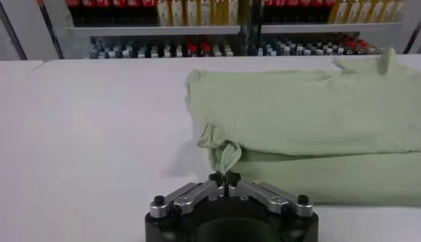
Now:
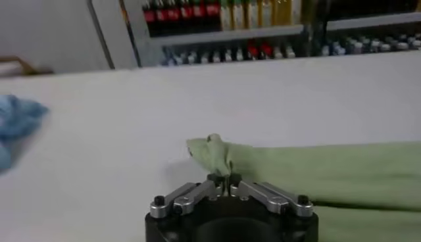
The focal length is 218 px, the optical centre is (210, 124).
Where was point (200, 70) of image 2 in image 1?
[137, 64]
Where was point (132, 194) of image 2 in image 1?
[40, 230]
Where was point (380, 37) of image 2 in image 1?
[303, 43]
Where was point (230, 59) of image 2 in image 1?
[169, 55]
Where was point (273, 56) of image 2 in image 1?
[213, 55]
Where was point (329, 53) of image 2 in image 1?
[263, 54]
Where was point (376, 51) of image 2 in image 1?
[301, 55]
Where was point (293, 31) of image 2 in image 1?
[231, 31]
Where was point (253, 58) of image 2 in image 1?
[193, 56]
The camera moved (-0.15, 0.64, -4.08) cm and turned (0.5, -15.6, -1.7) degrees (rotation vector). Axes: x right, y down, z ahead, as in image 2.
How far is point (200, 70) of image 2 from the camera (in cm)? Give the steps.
Match in image 1: (137, 64)
Lens distortion: small
Without the rotation = (137, 64) rotated by (-0.5, 15.6, 1.7) degrees = (201, 68)
Disparity in y = 68 - 70 = -2 px, too small to triangulate
Depth by eye ~ 56.1 cm
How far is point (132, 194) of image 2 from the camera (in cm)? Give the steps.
Match in image 1: (40, 230)
Lens distortion: small
Without the rotation = (40, 230) rotated by (-0.5, 15.6, 1.7) degrees = (117, 213)
Disparity in y = 213 - 194 = 19 px
Pixels from centre = 213 - 124 = 89 px
Depth = (focal length * move down - pixels from centre * move ahead) / disparity = (218 * 0.64 - 89 * (-4.08)) / 19 = (139.52 - (-363.12)) / 19 = 502.64 / 19 = 26.5 cm
